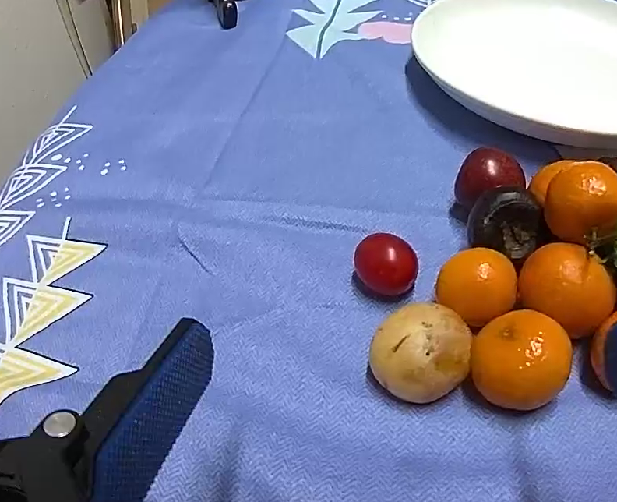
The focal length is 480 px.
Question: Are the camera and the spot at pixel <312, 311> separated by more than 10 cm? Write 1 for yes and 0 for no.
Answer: 1

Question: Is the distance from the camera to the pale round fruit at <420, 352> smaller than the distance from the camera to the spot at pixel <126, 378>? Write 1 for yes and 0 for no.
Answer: 0

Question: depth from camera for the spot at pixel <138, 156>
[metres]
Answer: Its depth is about 0.339 m.

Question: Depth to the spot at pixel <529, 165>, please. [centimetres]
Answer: Depth: 27.4 cm.

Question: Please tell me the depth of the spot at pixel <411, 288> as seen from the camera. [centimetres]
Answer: The spot at pixel <411, 288> sits about 23.1 cm away.

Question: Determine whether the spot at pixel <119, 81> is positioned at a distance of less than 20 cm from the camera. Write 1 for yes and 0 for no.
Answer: 0

